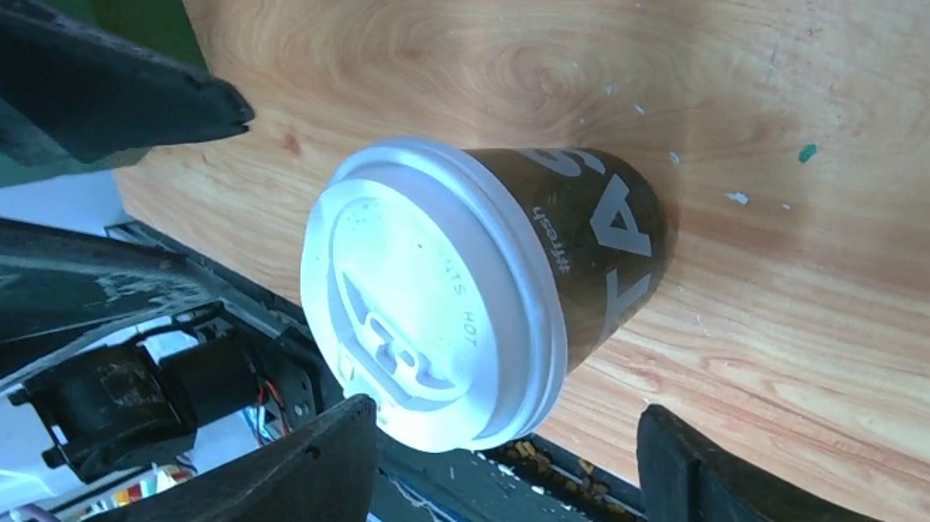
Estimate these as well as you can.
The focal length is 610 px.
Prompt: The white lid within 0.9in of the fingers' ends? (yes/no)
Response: No.

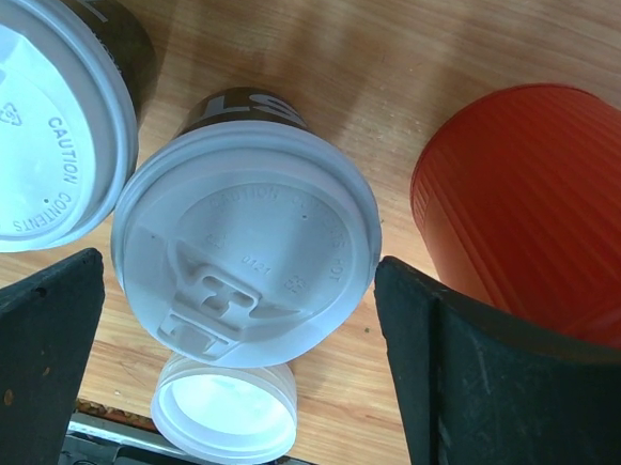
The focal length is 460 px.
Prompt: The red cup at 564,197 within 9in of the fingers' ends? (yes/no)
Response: Yes.

